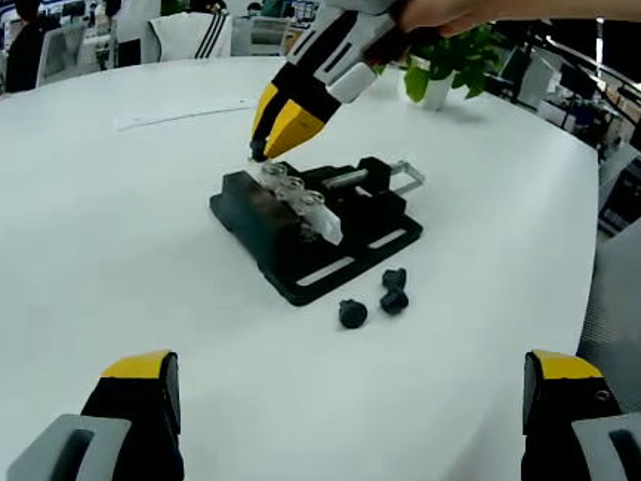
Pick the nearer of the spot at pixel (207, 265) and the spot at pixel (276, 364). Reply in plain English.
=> The spot at pixel (276, 364).
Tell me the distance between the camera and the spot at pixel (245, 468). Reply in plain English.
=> Around 11.9 centimetres.
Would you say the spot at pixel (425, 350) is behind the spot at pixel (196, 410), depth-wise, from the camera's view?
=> Yes.
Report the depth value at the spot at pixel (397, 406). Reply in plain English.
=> Roughly 15.7 centimetres.
